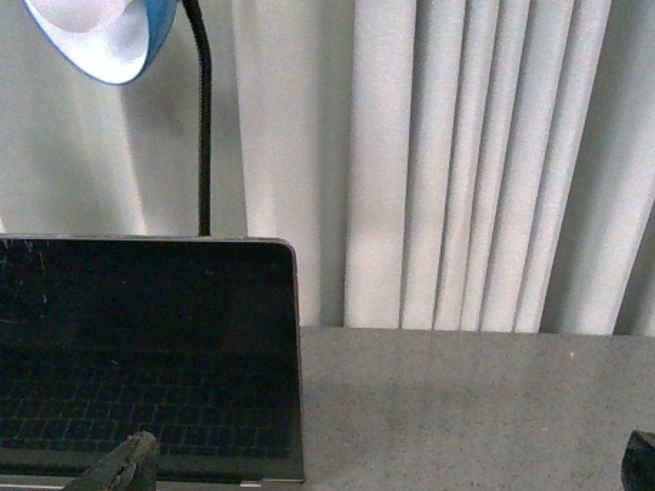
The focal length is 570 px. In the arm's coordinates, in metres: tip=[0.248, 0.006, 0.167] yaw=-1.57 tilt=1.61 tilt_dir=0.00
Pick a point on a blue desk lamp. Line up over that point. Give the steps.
Blue desk lamp: pixel (105, 22)
Where the gripper would land: below the image
Gap right in the image ≈ -0.150 m
Gap up in the image ≈ 0.319 m
Image right, in the arm's axes = (cos(yaw), sin(yaw)) = (cos(-1.57), sin(-1.57)) = (0.001, -1.000)
Image up, in the arm's axes = (-sin(yaw), cos(yaw)) = (1.000, 0.001)
Move = gap right × image right + gap up × image up = -0.150 × (0.001, -1.000) + 0.319 × (1.000, 0.001) = (0.319, 0.150) m
New position = tip + move = (0.248, 0.006) + (0.319, 0.150) = (0.567, 0.156) m
Length of the move = √(0.319² + 0.150²) = 0.353 m
Already lined up (within 0.02 m)? 0.353 ≥ 0.02, so no
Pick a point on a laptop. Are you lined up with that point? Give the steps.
Laptop: pixel (89, 401)
Where the gripper would land: below the image
Gap right in the image ≈ -0.173 m
Gap up in the image ≈ 0.230 m
Image right, in the arm's axes = (cos(yaw), sin(yaw)) = (cos(-1.57), sin(-1.57)) = (0.001, -1.000)
Image up, in the arm's axes = (-sin(yaw), cos(yaw)) = (1.000, 0.001)
Move = gap right × image right + gap up × image up = -0.173 × (0.001, -1.000) + 0.230 × (1.000, 0.001) = (0.230, 0.173) m
New position = tip + move = (0.248, 0.006) + (0.230, 0.173) = (0.478, 0.179) m
Length of the move = √(0.230² + 0.173²) = 0.288 m
Lined up (within 0.02 m)? 0.288 ≥ 0.02, so no
